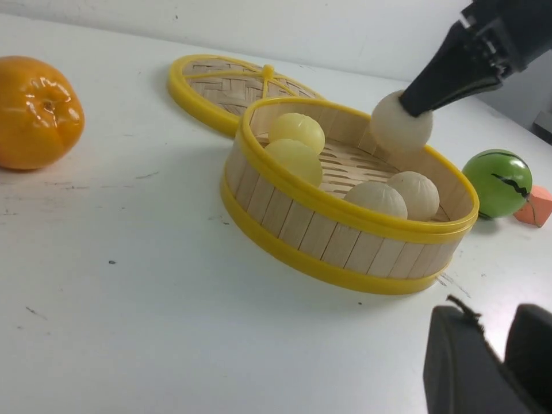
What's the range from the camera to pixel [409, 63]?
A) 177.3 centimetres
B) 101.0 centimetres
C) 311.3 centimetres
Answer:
B
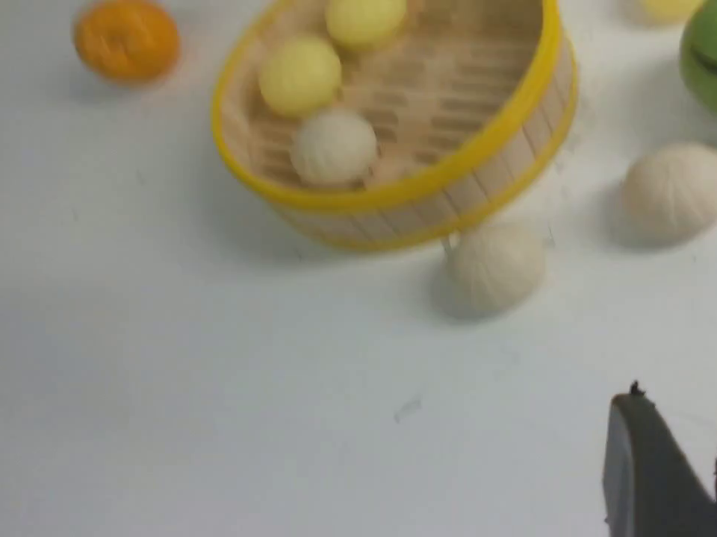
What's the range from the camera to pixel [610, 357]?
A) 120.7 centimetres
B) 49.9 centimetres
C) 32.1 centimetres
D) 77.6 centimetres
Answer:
C
